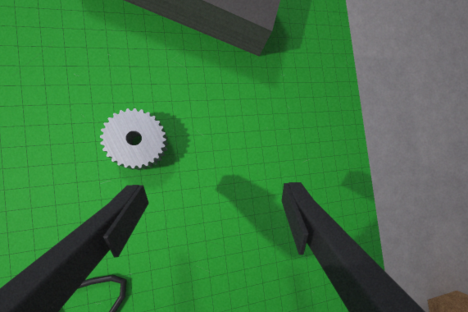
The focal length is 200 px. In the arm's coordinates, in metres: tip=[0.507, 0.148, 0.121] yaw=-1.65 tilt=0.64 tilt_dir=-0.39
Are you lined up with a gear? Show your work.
Gear: pixel (126, 134)
Going straight down, the gripper lands at: (206, 190)
Offset right in the picture ≈ -0.060 m
Offset up in the picture ≈ 0.043 m
Picture right, in the arm's axes = (cos(yaw), sin(yaw)) = (cos(-1.65), sin(-1.65)) = (-0.079, -0.997)
Picture up, in the arm's axes = (-sin(yaw), cos(yaw)) = (0.997, -0.079)
Move = offset right × picture right + offset up × picture up = -0.060 × (-0.079, -0.997) + 0.043 × (0.997, -0.079) = (0.048, 0.056) m
Goal = tip + move = (0.507, 0.148) + (0.048, 0.056) = (0.555, 0.204) m
Distance to move = √(0.048² + 0.056²) = 0.074 m
Lined up (within 0.02 m)? 0.074 ≥ 0.02, so no
